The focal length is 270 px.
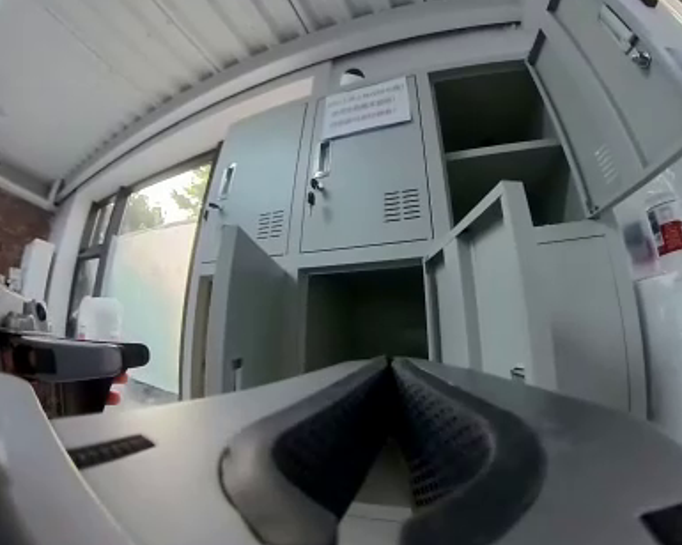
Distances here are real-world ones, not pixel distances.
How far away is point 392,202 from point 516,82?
0.463 meters

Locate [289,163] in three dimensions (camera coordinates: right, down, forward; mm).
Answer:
(-128, -253, 602)

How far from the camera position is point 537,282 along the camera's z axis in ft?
0.533

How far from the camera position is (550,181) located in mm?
505

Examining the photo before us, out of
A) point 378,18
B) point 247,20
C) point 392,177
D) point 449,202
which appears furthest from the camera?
point 247,20

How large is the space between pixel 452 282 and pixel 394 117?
1.318 feet

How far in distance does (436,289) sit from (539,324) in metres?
0.259

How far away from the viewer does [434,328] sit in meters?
0.404

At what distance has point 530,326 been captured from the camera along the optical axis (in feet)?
0.519

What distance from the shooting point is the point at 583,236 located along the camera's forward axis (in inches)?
12.65

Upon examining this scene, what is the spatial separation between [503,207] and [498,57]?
1.831 ft

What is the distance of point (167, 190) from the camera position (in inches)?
89.41

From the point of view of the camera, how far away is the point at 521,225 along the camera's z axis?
6.78 inches

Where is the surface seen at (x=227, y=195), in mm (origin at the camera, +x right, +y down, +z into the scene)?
(-301, -192, 669)

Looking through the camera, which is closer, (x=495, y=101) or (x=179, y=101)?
(x=495, y=101)

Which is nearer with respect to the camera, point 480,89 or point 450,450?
point 450,450

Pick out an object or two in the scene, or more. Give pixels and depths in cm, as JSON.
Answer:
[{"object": "open doors", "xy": [498, 282], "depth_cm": 22.2}]

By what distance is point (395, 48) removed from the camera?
1.142 metres
